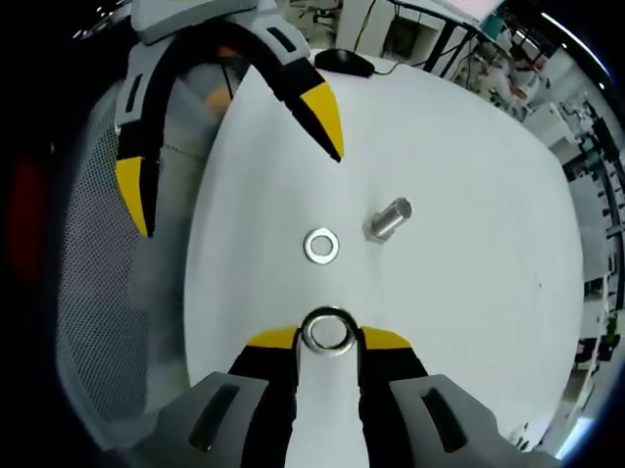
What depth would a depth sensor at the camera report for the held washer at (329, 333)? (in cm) 19
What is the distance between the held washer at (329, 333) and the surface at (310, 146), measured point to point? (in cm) 21
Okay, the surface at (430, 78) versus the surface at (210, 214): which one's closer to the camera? surface at (210, 214)
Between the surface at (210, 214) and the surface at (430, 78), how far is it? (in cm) 51
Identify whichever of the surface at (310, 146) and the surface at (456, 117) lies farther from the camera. surface at (456, 117)
